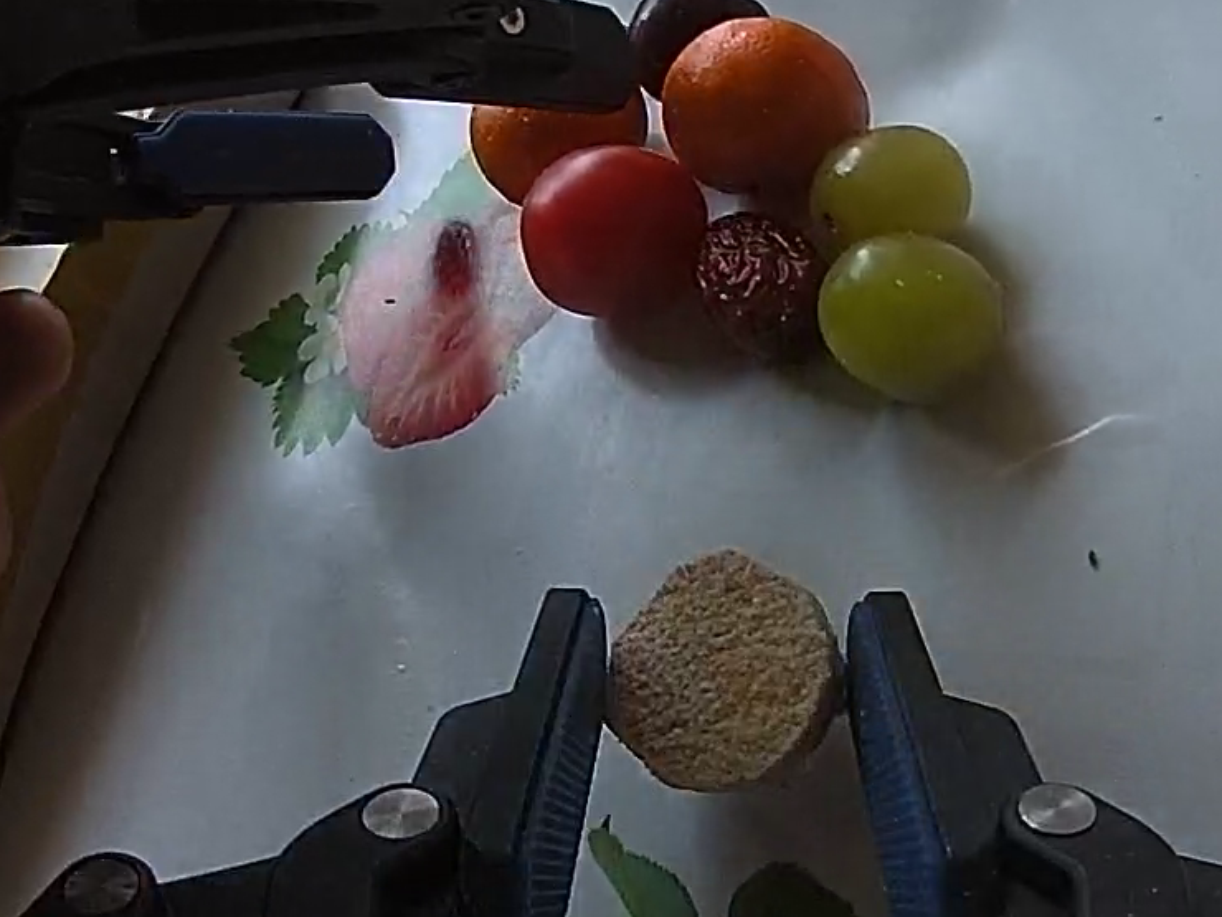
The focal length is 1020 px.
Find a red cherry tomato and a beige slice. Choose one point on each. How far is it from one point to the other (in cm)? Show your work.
Red cherry tomato: at (613, 225), depth ≈ 16.9 cm
Beige slice: at (724, 679), depth ≈ 11.5 cm
Gap in the image plane ≈ 6.3 cm
Depth gap = 16.9 - 11.5 = 5.4 cm
Total distance = √(gap in the image plane² + depth gap²) = √(6.3² + 5.4²) = 8.3 cm
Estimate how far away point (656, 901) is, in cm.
12.9
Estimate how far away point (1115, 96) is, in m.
0.17
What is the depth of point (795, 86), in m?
0.16
